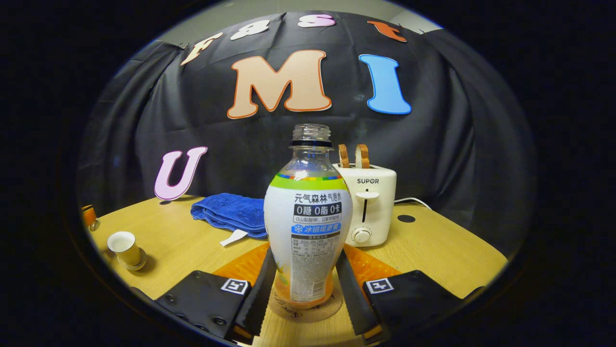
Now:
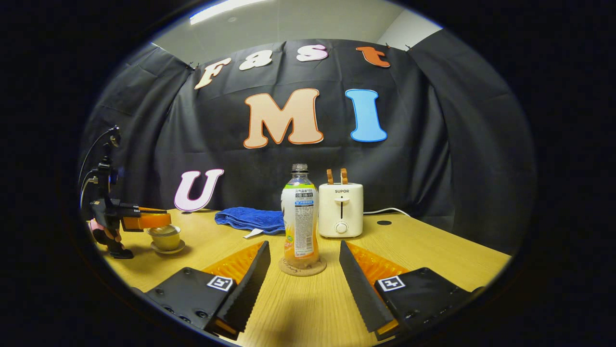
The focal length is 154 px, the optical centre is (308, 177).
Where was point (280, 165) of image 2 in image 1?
[274, 138]
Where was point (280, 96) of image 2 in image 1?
[276, 58]
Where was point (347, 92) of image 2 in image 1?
[361, 57]
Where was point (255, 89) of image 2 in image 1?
[246, 54]
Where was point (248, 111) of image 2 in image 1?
[235, 76]
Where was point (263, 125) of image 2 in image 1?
[253, 90]
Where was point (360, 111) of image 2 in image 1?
[378, 77]
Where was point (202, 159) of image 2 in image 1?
[184, 137]
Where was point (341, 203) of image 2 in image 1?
[366, 201]
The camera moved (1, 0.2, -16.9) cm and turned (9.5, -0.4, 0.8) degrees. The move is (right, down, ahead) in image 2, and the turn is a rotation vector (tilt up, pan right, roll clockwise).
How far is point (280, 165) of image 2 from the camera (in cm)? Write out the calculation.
Same point in image 1: (274, 138)
Lens distortion: too large to triangulate
Estimated depth ≈ 75.1 cm
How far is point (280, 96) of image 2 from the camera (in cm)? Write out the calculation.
Same point in image 1: (276, 58)
Lens distortion: too large to triangulate
Estimated depth ≈ 75.3 cm
